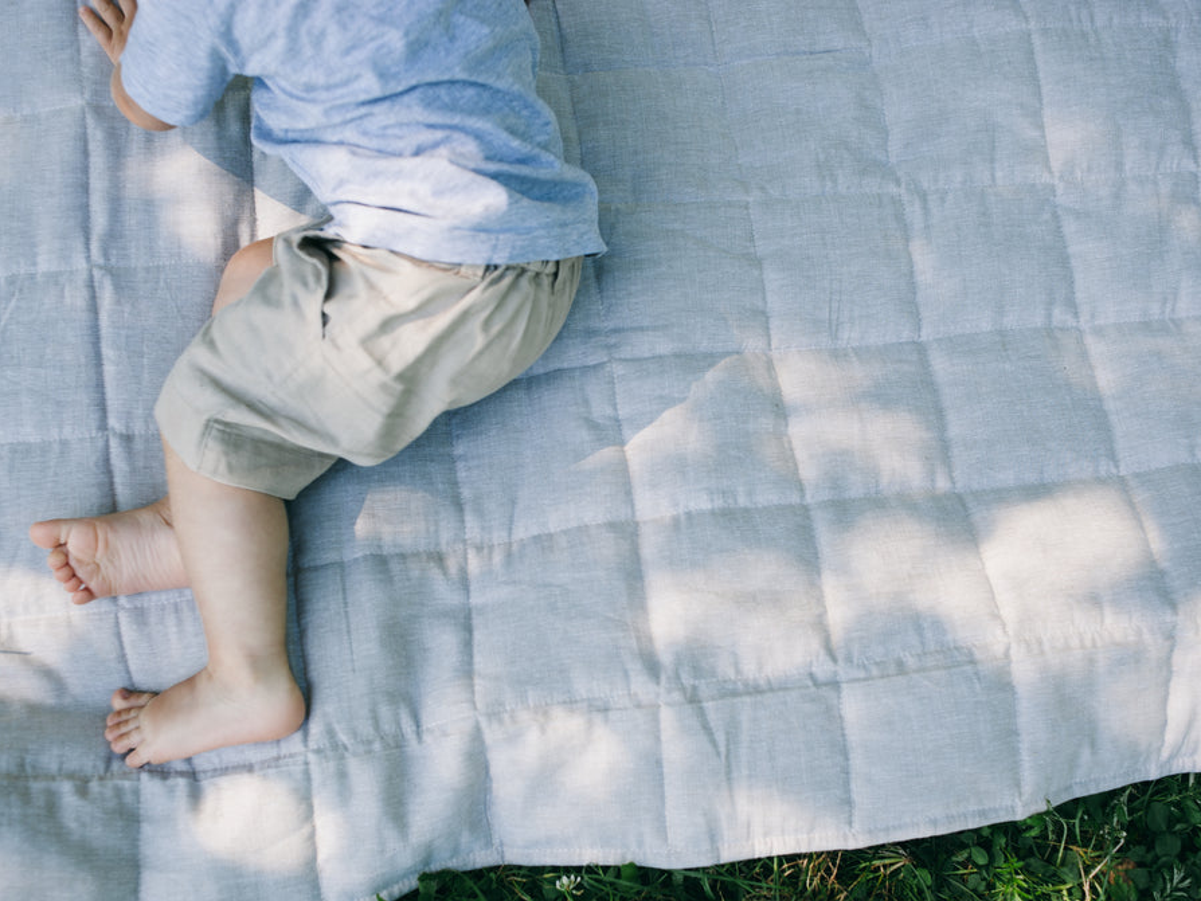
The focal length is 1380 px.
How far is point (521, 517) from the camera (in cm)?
88.4
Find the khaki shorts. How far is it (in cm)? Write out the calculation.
Pixel: (351, 356)
Edge pixels: (159, 424), (578, 277)
Apparent span = √((578 - 159)² + (424 - 277)²) = 444 px
True span ≈ 26.0 cm
Depth = focal length · true span / apparent span = 1380 · 26.0 / 444 = 80.8 cm
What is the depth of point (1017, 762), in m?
0.882
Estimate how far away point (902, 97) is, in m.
0.986
